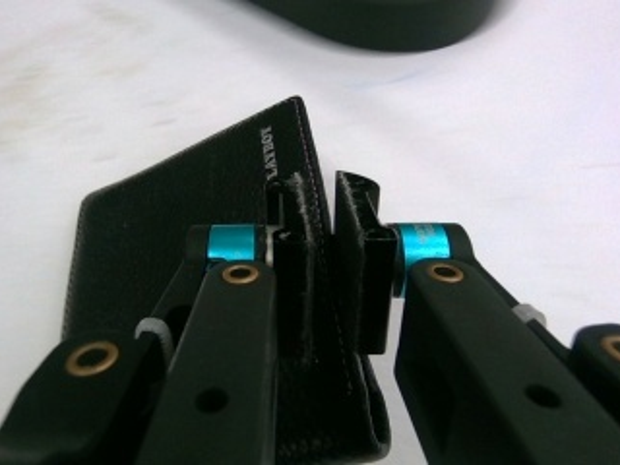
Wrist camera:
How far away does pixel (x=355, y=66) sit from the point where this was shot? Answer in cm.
21.9
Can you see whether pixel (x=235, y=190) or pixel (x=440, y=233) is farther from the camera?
pixel (x=235, y=190)
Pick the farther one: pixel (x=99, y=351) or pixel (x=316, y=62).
pixel (x=316, y=62)
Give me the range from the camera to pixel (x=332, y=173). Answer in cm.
18.5
